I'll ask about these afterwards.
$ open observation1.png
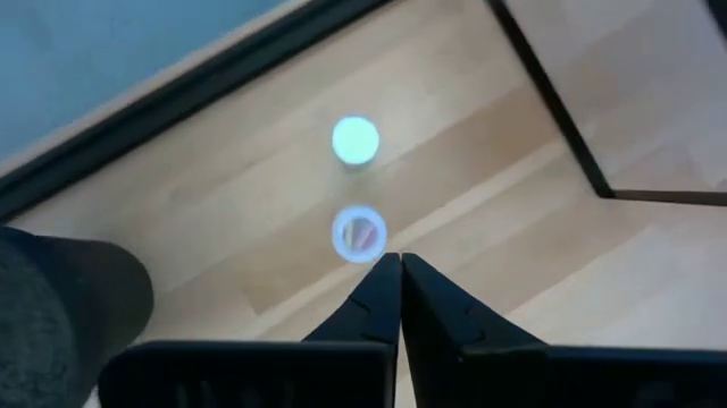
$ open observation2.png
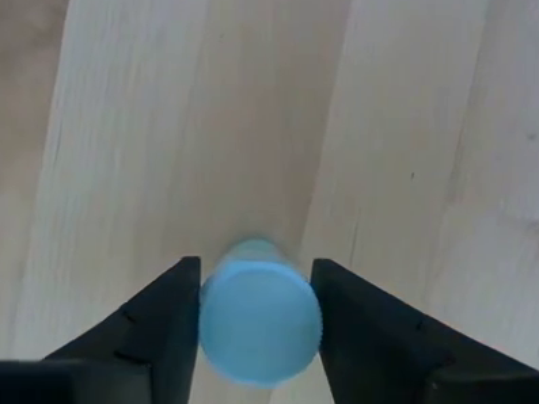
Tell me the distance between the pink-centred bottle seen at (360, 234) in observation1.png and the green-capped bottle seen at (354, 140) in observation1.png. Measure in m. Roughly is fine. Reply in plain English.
Just about 0.05 meters.

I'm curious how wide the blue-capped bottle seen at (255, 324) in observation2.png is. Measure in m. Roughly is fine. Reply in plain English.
I'd estimate 0.03 meters.

